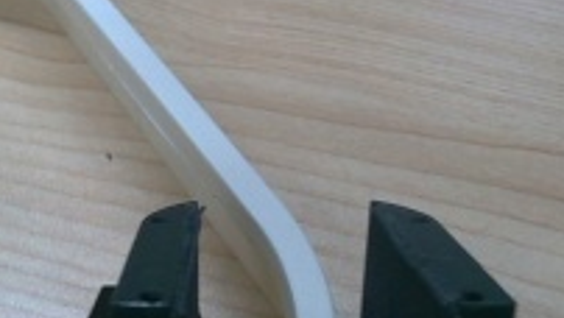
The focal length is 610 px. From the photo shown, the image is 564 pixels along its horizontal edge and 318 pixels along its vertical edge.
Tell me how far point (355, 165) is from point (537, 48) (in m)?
0.07

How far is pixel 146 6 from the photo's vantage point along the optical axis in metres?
0.17

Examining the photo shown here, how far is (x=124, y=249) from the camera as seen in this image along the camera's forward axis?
129 millimetres

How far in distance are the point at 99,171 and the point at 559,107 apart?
0.12 metres

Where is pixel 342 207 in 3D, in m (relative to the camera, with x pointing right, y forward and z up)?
(0.014, 0.143, -0.012)

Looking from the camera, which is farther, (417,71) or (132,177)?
(417,71)

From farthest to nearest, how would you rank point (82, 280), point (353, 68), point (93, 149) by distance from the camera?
point (353, 68)
point (93, 149)
point (82, 280)

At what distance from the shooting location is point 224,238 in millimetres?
132

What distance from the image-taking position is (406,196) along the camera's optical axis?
0.15 metres

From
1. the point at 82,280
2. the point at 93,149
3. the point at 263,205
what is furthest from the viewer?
the point at 93,149

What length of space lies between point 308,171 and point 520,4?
9.3cm

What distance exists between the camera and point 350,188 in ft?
0.48

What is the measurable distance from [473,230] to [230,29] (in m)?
0.08

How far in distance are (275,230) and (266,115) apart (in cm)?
6.3

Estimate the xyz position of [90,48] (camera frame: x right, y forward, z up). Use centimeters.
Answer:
(-4.8, 15.1, 2.8)

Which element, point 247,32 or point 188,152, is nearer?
point 188,152

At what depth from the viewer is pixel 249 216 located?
0.10m

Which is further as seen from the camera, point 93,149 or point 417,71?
point 417,71

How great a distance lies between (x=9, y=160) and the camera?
0.14m

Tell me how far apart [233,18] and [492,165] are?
8.1 centimetres

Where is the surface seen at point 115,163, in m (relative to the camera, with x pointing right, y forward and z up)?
(-0.040, 0.141, -0.001)

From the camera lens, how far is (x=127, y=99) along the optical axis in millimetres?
144

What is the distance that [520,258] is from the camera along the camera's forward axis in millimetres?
141
